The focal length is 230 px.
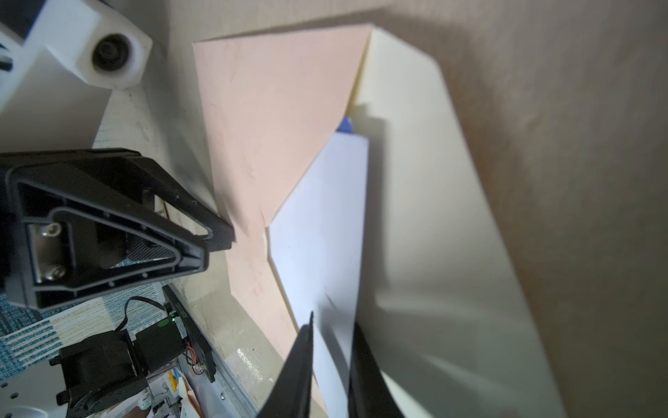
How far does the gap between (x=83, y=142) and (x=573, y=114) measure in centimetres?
21.8

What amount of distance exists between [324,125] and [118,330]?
18.80 inches

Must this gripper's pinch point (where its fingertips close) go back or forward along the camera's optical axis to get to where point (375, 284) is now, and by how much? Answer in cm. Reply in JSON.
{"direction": "back", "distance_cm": 1.7}

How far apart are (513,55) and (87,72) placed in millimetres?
164

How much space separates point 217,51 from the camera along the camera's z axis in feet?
0.316

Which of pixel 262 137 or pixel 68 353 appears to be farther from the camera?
pixel 68 353

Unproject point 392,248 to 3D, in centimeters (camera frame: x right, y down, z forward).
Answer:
(1.8, 1.2, 6.9)

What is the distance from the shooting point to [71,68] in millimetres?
105

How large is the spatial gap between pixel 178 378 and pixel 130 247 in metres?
0.793

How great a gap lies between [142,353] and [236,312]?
27.2 cm

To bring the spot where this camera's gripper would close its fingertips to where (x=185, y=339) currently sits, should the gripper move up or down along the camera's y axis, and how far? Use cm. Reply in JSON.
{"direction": "down", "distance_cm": 14.9}

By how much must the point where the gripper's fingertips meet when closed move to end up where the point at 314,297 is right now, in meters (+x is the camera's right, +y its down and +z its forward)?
(-0.006, -0.013, 0.009)

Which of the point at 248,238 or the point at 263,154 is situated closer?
the point at 263,154

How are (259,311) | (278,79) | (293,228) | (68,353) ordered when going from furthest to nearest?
(68,353) → (259,311) → (293,228) → (278,79)

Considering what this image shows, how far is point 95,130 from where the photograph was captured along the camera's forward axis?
14.6 cm

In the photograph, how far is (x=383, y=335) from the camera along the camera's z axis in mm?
82

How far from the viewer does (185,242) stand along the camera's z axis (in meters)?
0.114

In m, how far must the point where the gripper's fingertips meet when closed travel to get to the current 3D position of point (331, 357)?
0.020

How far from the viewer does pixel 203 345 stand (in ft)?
1.113

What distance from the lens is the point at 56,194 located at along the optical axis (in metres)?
0.098

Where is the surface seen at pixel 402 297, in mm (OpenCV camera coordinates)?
(22, 26, 72)

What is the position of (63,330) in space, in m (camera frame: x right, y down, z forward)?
(-0.599, 0.260, 0.525)

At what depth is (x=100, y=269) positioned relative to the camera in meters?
0.125

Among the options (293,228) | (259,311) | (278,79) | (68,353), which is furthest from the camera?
(68,353)

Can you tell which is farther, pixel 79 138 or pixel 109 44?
pixel 79 138

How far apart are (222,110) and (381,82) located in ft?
0.276

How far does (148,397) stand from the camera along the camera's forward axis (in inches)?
39.86
